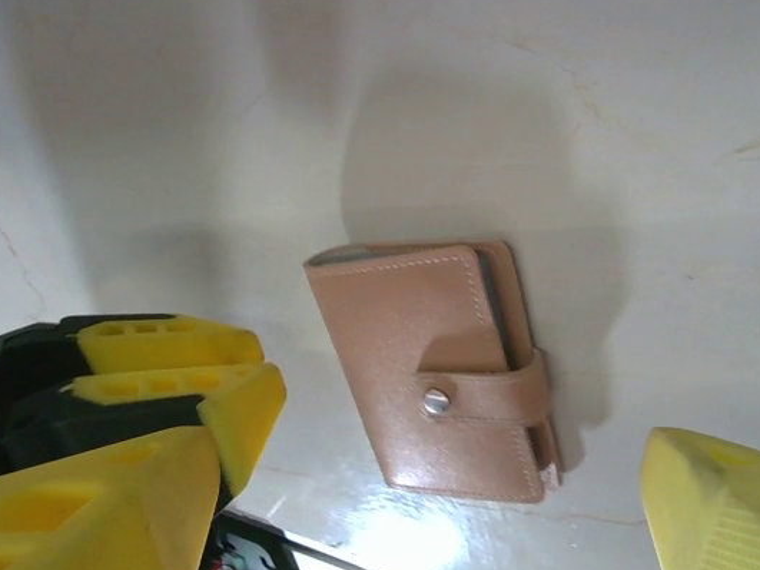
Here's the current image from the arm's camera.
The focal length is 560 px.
- tool tip to the card holder at pixel [432, 370] (mm): 102
